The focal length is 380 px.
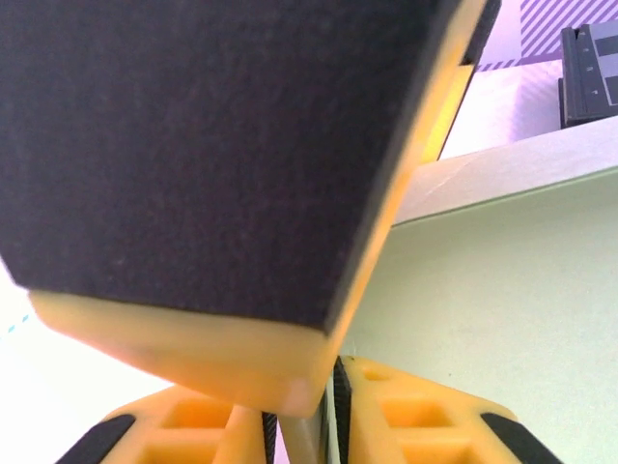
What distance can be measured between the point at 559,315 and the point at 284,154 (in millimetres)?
140

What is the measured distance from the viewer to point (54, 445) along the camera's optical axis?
0.19 m

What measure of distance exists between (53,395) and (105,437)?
0.20m

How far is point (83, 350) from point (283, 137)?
26.8cm

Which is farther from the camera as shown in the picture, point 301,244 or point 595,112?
point 595,112

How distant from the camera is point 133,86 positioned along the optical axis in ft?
0.11

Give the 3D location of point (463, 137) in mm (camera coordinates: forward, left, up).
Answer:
(307, -130, 77)

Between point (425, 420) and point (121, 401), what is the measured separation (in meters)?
0.18

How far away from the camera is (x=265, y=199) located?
33mm

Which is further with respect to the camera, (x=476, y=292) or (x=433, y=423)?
(x=476, y=292)

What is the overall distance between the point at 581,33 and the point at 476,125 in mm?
96

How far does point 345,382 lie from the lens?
7.8cm

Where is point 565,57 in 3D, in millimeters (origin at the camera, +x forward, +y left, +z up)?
(262, -183, 123)

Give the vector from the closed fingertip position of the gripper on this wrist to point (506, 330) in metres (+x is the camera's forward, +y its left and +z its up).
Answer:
(0.039, -0.070, 0.001)

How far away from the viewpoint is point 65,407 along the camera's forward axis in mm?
206

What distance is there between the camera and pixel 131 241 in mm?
36

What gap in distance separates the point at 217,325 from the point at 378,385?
47mm

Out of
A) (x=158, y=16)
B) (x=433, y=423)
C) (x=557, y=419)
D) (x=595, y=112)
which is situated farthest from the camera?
(x=595, y=112)

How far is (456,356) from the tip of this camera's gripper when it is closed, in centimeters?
6.5

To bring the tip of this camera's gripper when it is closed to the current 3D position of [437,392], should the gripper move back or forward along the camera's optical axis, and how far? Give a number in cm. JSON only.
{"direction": "back", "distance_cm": 2.2}

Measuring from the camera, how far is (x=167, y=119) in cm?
3.3

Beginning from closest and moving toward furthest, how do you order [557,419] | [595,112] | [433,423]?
[433,423] < [557,419] < [595,112]

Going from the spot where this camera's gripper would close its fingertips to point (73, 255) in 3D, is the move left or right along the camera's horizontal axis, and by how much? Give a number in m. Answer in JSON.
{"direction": "left", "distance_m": 0.024}

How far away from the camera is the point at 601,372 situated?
0.407 feet

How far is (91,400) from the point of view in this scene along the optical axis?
204 millimetres

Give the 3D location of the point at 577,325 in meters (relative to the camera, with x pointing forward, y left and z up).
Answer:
(0.130, -0.095, -0.032)

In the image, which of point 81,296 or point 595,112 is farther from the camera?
point 595,112
